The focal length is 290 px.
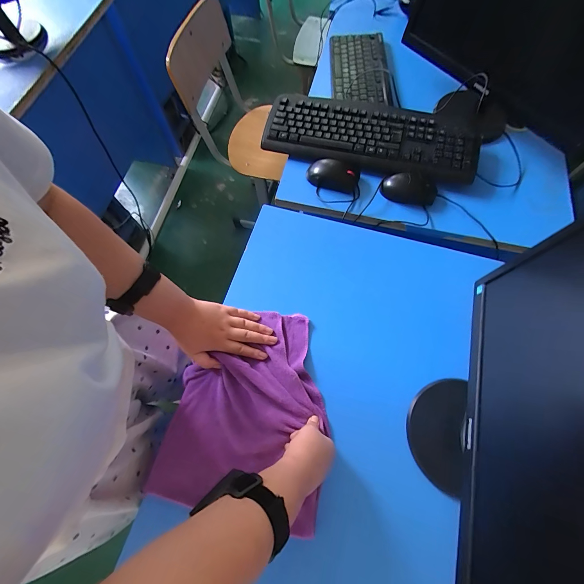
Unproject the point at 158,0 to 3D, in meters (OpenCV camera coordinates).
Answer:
(-0.513, -1.115, 1.108)

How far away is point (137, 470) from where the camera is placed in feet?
1.47

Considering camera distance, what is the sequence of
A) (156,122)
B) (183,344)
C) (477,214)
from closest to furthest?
(183,344) → (477,214) → (156,122)

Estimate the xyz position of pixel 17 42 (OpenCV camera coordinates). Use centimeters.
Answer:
(-76.6, -69.7, 80.6)

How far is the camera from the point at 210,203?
1525 millimetres

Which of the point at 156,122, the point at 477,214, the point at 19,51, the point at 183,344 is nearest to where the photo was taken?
the point at 183,344

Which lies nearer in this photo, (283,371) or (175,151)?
(283,371)

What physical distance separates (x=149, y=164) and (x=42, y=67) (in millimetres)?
792

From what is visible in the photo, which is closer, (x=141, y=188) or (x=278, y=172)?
(x=278, y=172)

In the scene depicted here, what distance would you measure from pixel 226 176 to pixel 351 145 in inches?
43.08

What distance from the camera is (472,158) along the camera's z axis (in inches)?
23.63

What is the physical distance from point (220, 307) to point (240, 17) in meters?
2.40

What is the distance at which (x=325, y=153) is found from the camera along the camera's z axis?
0.62 metres

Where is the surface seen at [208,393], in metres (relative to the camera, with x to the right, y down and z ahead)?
(-0.137, 0.166, 0.473)

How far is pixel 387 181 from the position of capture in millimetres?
597

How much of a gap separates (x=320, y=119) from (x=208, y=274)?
1007 millimetres

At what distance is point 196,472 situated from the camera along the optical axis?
1.379ft

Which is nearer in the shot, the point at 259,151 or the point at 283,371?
the point at 283,371

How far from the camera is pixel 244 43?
6.534ft

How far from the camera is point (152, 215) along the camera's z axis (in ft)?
4.96

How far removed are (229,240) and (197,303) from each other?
3.368 feet

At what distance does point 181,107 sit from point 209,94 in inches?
10.08

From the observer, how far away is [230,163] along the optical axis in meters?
1.10
